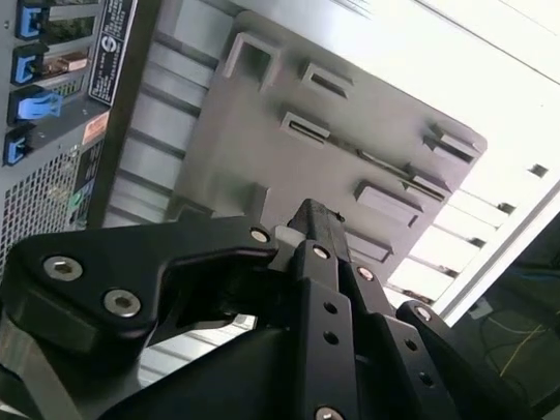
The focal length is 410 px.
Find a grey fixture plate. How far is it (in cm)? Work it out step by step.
Pixel: (364, 133)
Edge pixels: (200, 111), (443, 203)
Apparent span = √((443 - 200)² + (203 - 111)²) = 260 px
Physical span ≈ 20.6 cm
Depth = focal length × physical span / apparent span = 410 × 20.6 / 260 = 32.5 cm
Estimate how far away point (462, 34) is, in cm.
29.0
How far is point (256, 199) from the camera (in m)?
0.345
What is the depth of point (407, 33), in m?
0.291
